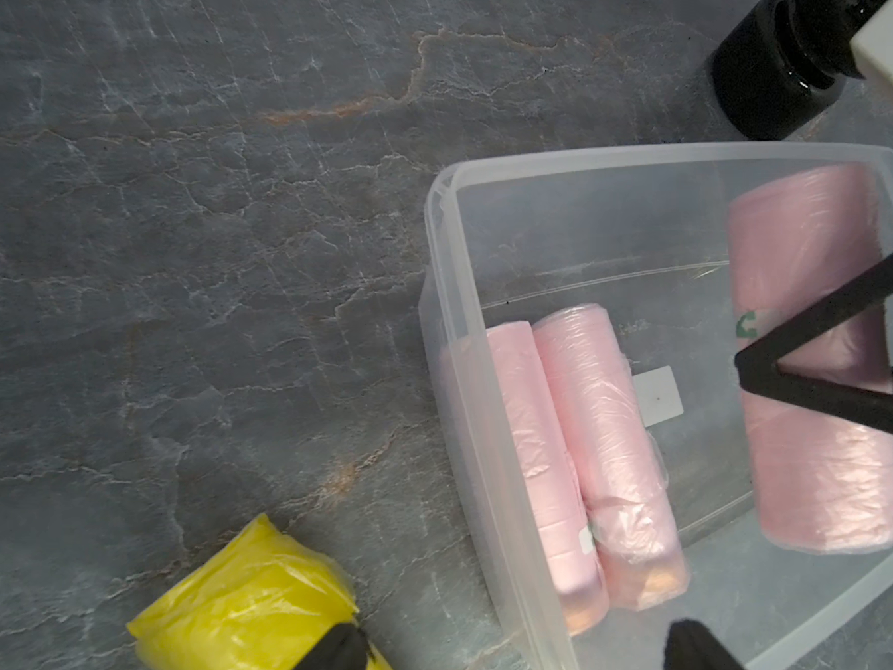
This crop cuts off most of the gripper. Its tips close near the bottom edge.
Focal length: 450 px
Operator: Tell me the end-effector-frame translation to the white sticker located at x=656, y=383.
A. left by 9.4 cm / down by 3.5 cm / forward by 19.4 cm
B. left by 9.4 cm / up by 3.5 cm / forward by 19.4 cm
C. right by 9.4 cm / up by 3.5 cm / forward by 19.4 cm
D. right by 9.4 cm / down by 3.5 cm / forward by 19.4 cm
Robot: D. right by 9.4 cm / down by 3.5 cm / forward by 19.4 cm
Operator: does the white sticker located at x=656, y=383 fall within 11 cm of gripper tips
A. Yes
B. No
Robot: B. No
